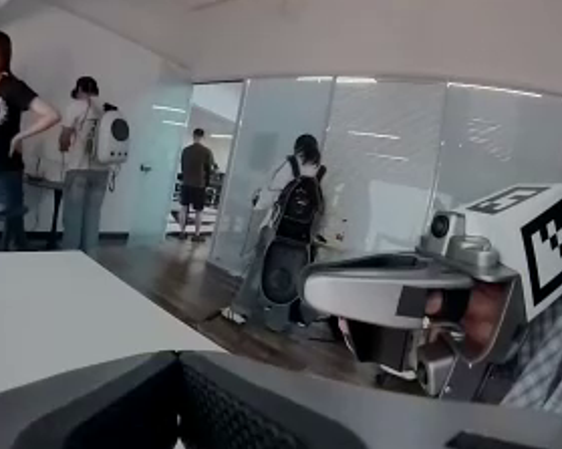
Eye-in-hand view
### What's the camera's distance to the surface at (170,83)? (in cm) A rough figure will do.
347 cm.

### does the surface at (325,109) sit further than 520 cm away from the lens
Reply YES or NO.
NO.

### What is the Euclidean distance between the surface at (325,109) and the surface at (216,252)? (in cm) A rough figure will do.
208 cm.

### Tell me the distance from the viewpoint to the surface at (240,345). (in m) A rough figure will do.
2.06 m.

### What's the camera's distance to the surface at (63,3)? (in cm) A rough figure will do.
204 cm.

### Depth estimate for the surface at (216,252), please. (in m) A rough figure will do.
3.71 m.

